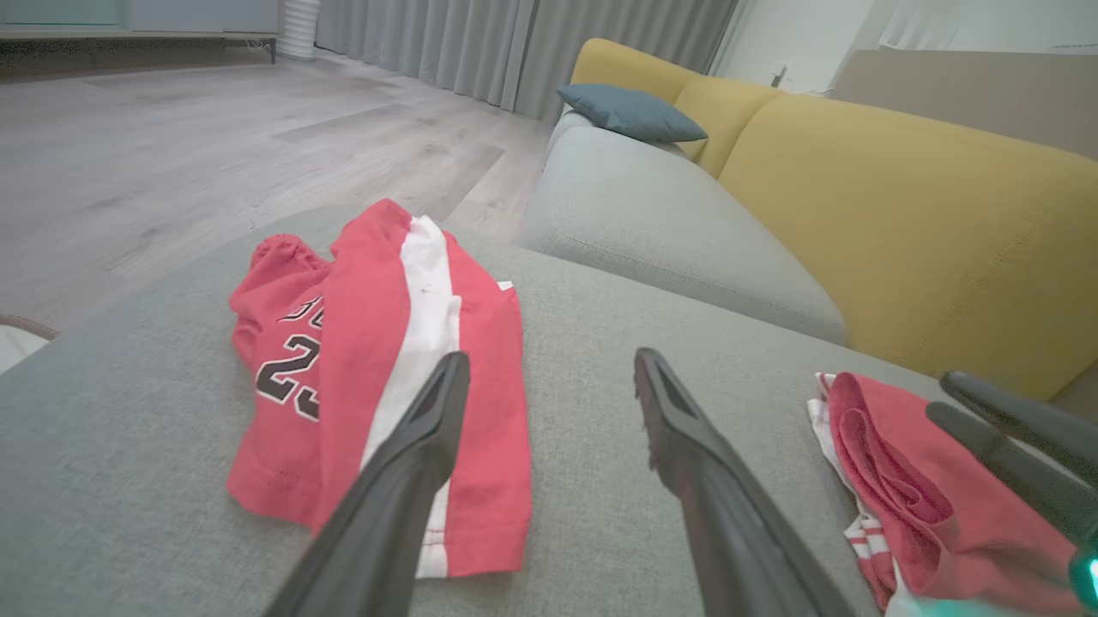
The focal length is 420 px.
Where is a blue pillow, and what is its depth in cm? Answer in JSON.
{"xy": [627, 112], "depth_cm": 154.9}
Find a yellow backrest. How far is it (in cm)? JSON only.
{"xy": [932, 212], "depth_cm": 64.1}
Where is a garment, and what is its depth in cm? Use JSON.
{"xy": [395, 305], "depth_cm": 21.2}
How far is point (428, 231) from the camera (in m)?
0.31
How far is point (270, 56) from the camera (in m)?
2.51
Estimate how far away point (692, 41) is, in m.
3.12
